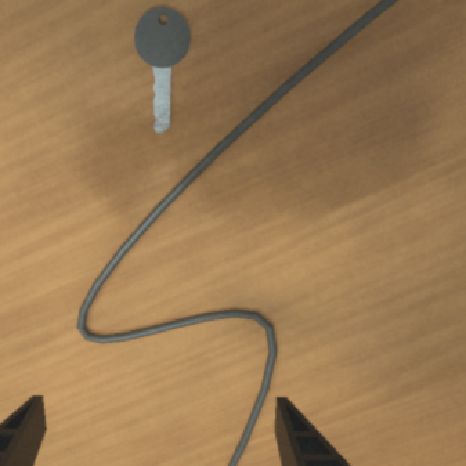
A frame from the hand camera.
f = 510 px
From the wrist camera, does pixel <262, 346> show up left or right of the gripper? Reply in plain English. Pixel <262, 346>? right.
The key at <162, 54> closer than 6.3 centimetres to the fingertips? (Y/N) N
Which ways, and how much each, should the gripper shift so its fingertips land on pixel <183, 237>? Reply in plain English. Estimate: 0.6 centimetres to the right, 2.1 centimetres up and 11.0 centimetres forward.
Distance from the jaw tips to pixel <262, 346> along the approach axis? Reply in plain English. 11.3 centimetres forward.
